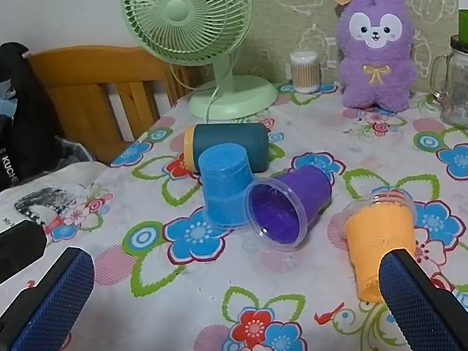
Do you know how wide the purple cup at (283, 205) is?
~7 centimeters
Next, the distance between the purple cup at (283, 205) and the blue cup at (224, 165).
~7 centimeters
